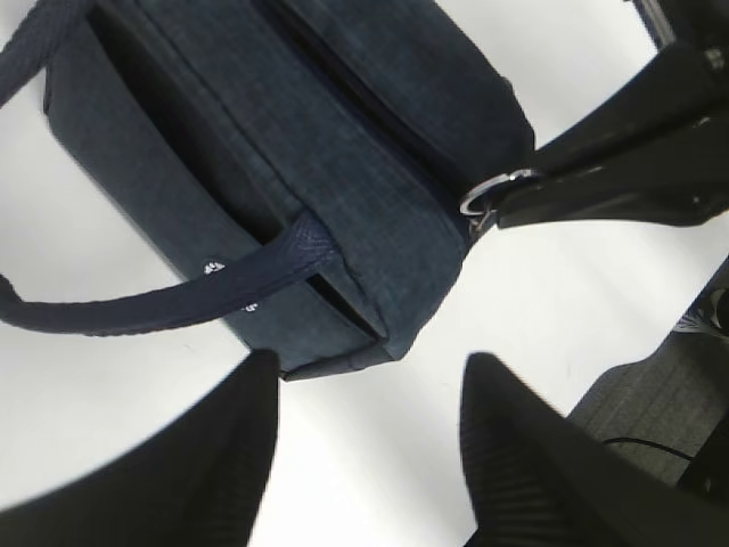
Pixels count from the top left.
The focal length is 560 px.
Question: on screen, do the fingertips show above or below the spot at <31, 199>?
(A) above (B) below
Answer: (B)

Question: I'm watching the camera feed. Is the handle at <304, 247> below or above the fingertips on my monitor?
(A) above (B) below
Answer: (A)

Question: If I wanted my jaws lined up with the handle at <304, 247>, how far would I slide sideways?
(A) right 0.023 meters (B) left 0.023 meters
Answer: (B)

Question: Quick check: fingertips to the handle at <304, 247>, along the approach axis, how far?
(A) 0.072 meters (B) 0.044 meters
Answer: (A)

